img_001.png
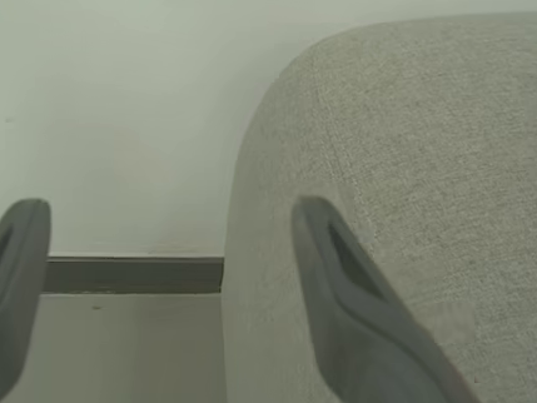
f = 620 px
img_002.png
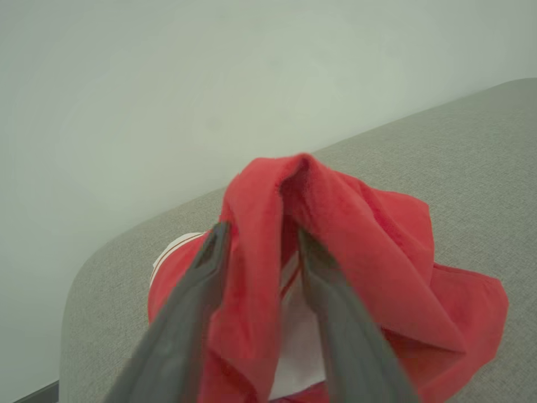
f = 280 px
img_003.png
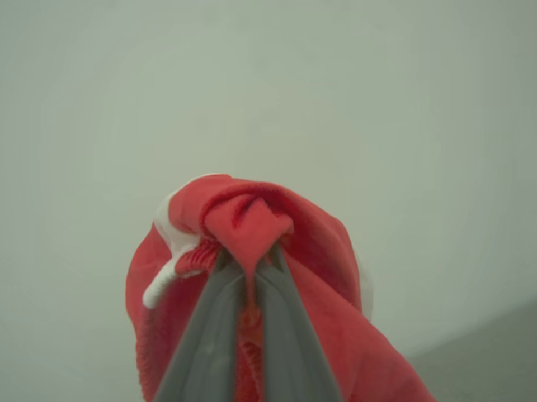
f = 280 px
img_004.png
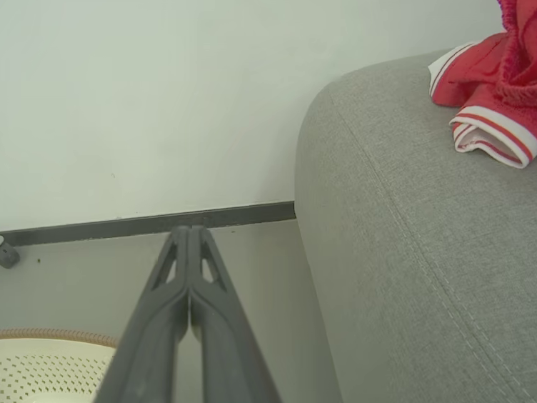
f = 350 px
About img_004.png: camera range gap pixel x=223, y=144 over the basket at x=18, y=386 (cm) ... 20.8
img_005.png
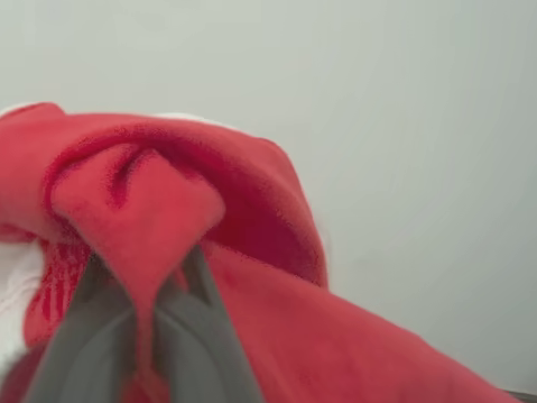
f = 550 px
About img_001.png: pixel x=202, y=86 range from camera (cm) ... 49.2
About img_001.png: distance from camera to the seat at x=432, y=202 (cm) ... 24.7
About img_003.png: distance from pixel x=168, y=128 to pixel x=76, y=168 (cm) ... 13.0
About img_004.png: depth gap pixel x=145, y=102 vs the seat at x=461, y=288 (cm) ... 36.7
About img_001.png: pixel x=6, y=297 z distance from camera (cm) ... 8.5
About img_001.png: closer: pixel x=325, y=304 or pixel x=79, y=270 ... pixel x=325, y=304
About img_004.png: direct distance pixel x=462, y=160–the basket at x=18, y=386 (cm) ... 64.3
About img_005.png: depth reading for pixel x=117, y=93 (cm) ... 64.0
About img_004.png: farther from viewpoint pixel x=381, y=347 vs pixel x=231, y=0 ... pixel x=231, y=0
